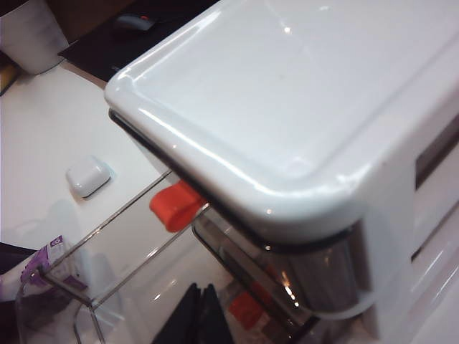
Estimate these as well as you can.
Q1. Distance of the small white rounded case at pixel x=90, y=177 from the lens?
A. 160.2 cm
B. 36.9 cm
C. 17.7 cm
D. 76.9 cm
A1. B

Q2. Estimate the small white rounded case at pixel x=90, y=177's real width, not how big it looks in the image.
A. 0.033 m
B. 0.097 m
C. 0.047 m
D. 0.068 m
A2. C

